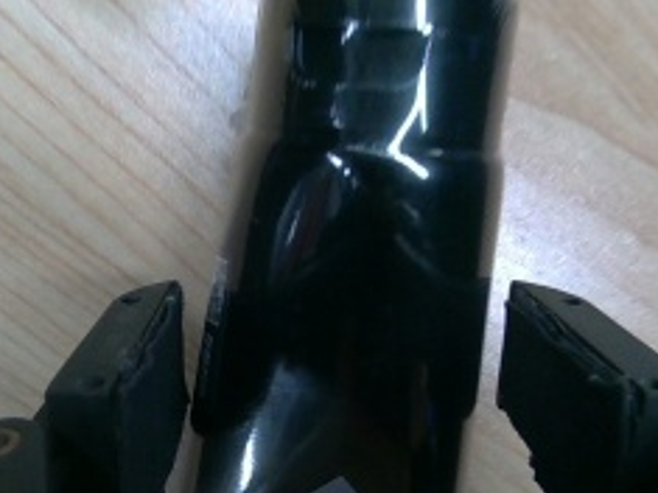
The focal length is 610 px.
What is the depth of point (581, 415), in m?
0.07
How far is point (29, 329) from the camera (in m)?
0.11
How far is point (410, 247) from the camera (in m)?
0.07
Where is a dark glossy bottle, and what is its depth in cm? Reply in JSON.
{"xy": [337, 373], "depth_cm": 8.7}
